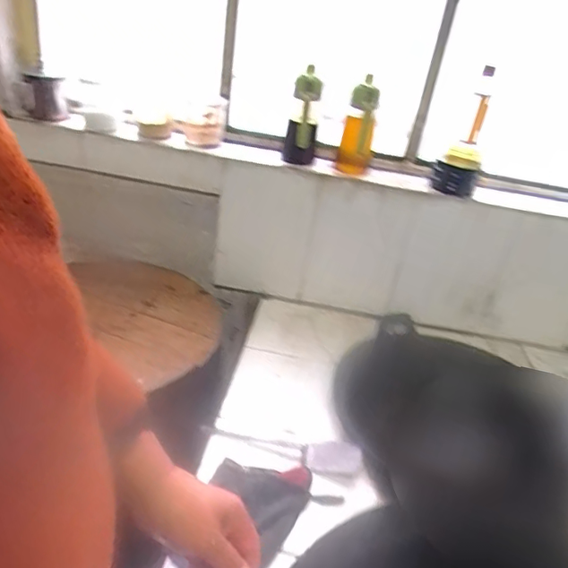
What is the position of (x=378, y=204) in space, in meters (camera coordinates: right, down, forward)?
(0.196, -0.164, 1.048)

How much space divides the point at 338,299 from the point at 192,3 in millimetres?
672

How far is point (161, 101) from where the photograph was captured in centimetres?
100.4

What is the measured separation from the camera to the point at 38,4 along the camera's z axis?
97.1 cm

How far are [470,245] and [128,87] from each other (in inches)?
30.67

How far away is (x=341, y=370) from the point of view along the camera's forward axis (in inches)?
37.51

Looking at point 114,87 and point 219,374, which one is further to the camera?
point 219,374

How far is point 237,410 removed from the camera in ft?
2.77

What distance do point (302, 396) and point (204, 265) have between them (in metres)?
0.40

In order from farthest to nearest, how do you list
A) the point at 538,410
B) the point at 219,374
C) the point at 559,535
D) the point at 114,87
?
the point at 219,374, the point at 114,87, the point at 538,410, the point at 559,535

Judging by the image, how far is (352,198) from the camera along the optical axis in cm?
104.6

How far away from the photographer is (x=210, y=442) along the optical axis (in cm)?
78.5

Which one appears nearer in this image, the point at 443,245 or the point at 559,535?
the point at 559,535

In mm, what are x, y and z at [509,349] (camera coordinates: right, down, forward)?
(496, 145, 1113)

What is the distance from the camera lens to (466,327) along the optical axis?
1.14 meters

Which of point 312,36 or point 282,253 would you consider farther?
point 282,253

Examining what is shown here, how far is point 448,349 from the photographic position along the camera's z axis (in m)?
1.04

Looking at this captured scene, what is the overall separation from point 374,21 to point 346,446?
675 mm

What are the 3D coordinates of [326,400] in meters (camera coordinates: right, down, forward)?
(0.074, 0.203, 0.880)

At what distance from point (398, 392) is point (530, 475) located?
238 mm

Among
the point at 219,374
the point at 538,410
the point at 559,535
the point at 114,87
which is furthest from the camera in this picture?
the point at 219,374

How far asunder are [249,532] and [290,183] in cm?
71.1

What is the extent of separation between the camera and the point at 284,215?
106.6 centimetres
